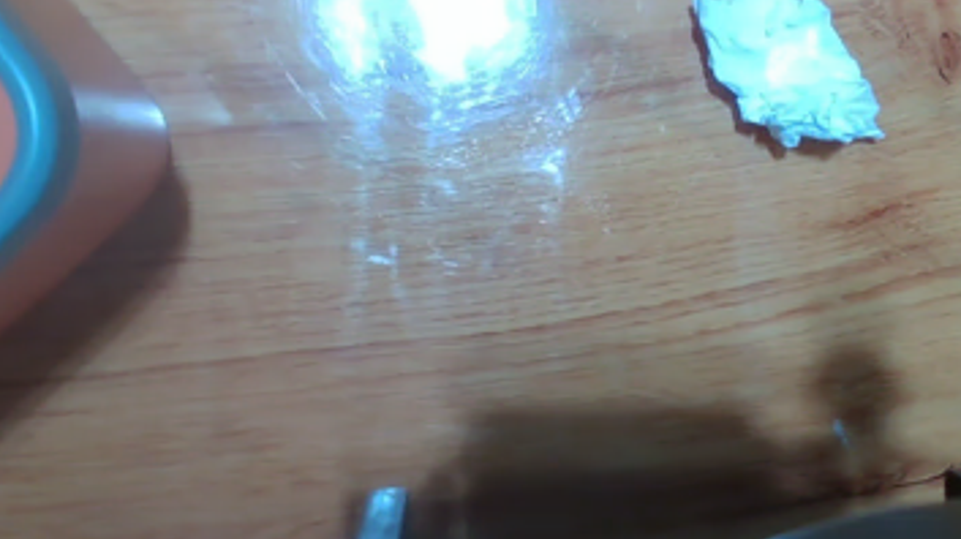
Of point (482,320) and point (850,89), point (850,89) is higher.
